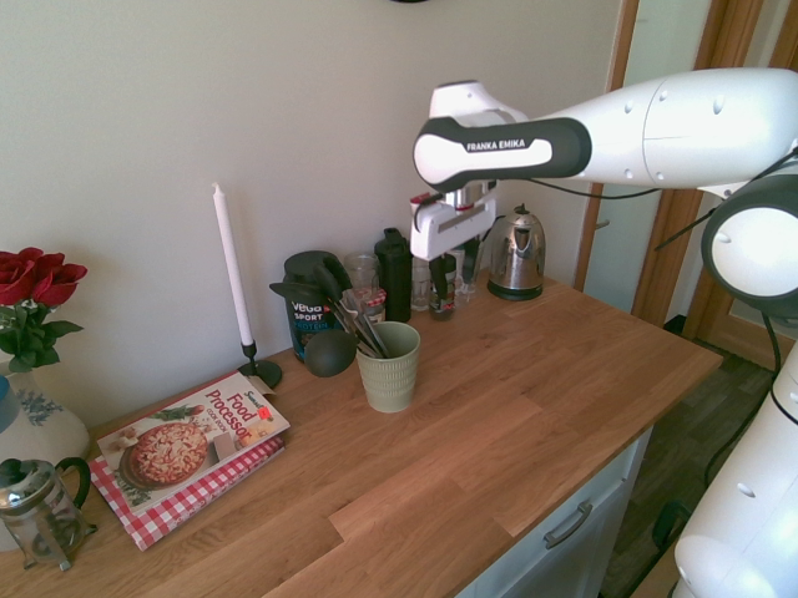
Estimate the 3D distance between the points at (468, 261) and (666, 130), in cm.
46.1
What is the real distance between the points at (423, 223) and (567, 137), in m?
0.289
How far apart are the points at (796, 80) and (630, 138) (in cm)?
12.7
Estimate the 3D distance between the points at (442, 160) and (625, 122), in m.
0.216
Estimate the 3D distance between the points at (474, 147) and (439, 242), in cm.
22.4
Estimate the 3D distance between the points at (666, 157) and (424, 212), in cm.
36.6
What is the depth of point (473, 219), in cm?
83.7
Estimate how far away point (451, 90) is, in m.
0.696
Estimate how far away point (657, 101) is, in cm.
45.1
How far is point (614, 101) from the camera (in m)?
0.489
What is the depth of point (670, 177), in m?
0.471
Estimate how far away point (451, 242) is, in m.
0.809
